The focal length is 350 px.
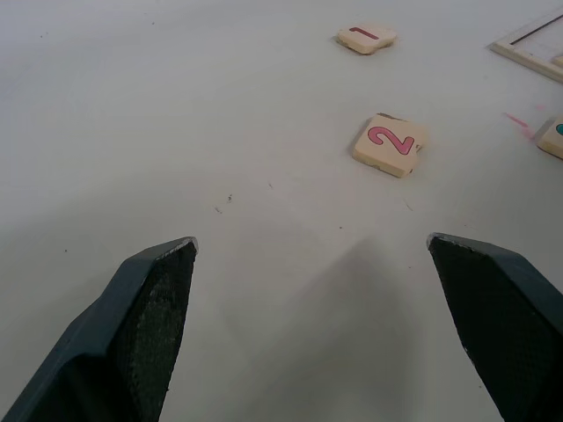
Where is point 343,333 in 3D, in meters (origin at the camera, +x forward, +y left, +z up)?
(0.110, -0.020, -0.039)

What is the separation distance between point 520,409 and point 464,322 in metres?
0.021

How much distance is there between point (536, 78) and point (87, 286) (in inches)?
10.68

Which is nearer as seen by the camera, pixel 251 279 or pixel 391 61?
pixel 251 279

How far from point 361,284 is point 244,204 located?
0.056 meters

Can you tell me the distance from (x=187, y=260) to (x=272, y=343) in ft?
0.125

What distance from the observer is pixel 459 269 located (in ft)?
0.281

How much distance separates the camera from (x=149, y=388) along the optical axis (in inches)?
2.61

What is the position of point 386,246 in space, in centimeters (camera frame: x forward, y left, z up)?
(13.2, -4.0, -1.4)

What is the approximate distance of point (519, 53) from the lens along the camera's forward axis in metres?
0.233

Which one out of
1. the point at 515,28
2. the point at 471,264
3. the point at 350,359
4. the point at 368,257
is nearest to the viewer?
the point at 471,264

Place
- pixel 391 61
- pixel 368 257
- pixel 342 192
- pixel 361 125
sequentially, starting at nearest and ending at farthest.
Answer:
pixel 368 257 → pixel 342 192 → pixel 361 125 → pixel 391 61

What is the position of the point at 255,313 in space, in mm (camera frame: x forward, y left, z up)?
(112, 9, -34)

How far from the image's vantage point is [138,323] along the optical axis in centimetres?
6.2

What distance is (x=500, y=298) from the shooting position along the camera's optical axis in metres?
0.070

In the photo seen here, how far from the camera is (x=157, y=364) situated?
0.070 m

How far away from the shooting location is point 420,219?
14.1 cm

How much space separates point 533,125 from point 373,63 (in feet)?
0.319

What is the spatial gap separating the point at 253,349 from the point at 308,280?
30 millimetres

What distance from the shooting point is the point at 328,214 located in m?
0.140

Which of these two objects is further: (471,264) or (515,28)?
(515,28)

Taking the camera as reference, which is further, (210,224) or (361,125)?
(361,125)

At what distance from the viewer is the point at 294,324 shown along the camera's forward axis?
0.111 m
